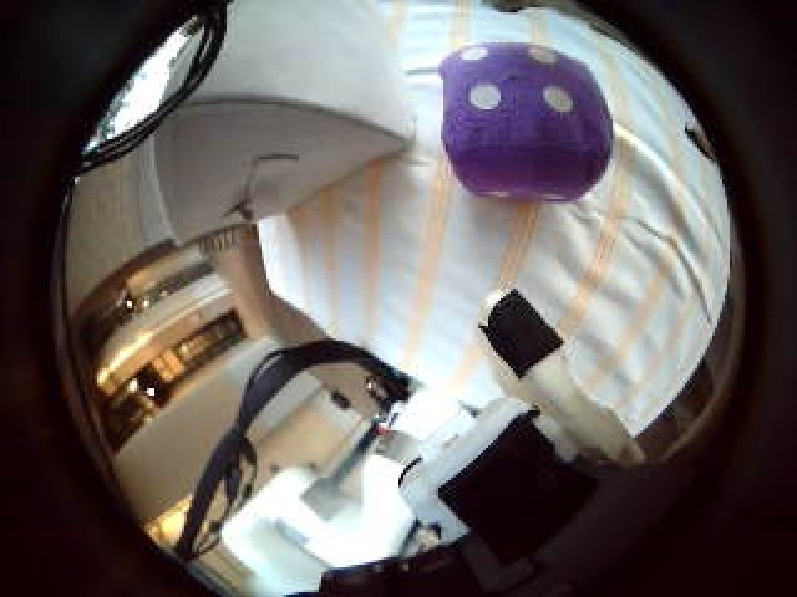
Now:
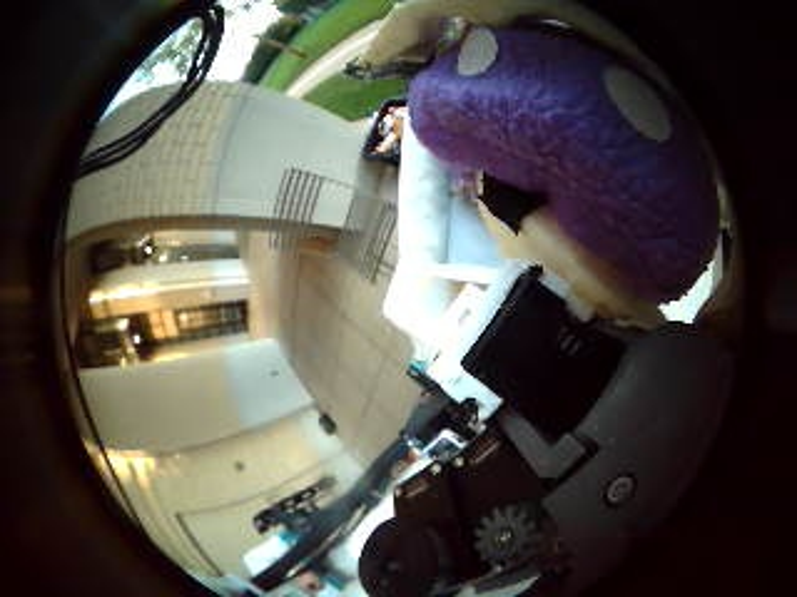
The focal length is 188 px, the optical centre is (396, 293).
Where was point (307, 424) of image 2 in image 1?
[323, 404]
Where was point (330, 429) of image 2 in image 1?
[344, 404]
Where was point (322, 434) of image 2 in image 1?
[338, 411]
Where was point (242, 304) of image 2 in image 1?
[232, 314]
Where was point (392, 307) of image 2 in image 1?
[271, 279]
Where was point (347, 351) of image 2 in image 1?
hidden
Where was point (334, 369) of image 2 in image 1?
hidden
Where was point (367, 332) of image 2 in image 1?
hidden
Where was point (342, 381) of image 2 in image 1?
hidden
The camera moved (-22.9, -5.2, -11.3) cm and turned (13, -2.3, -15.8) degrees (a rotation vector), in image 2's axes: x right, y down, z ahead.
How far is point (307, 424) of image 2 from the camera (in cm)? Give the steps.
Same point in image 1: (323, 404)
Lens distortion: too large to triangulate
Estimated depth ≈ 243.1 cm
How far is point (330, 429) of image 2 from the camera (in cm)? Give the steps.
Same point in image 1: (344, 404)
Lens distortion: too large to triangulate
Estimated depth ≈ 236.9 cm
